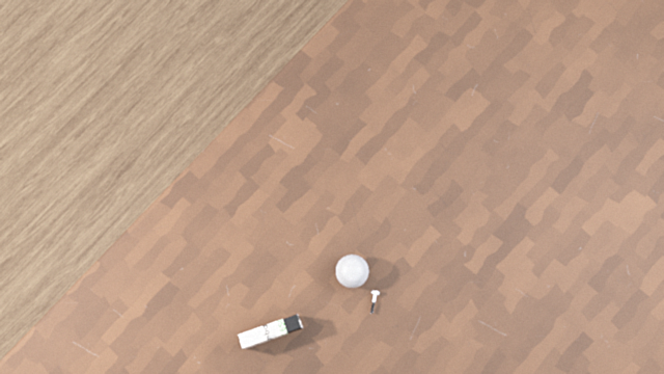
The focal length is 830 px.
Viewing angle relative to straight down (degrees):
12°
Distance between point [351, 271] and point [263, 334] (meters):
0.127 m
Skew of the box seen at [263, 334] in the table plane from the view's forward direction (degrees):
71°
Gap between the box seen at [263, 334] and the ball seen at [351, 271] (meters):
0.064 m
